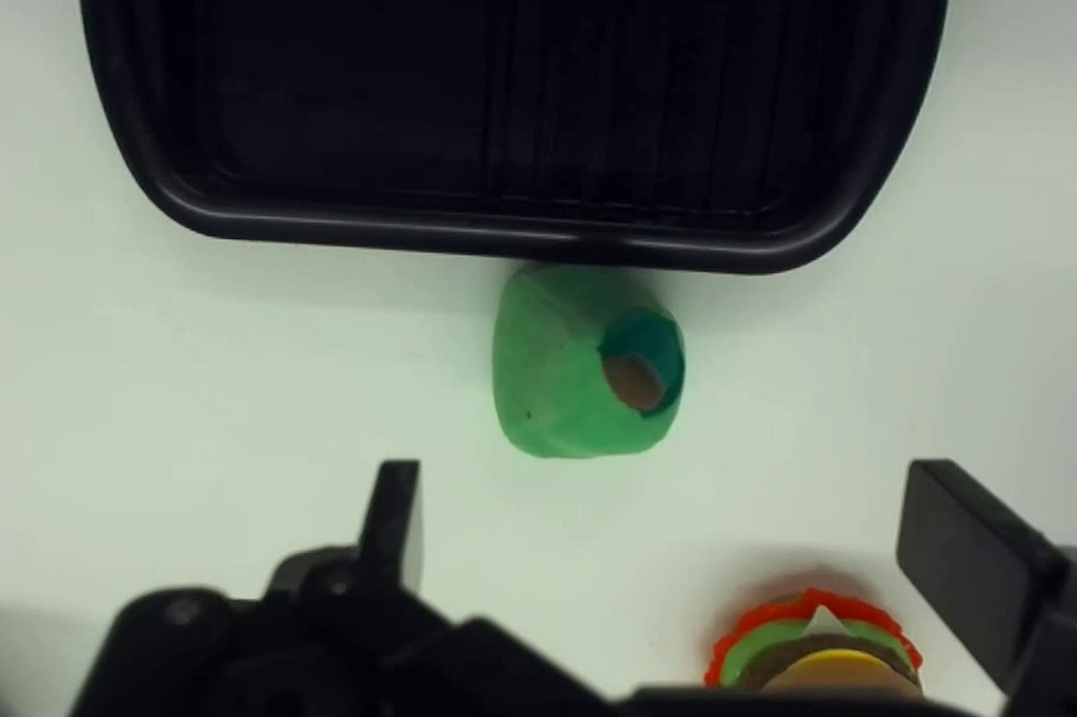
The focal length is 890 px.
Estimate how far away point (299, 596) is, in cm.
11.2
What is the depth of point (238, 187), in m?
0.306
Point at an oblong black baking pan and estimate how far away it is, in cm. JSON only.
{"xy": [565, 98], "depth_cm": 29.5}
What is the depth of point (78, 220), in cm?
32.5
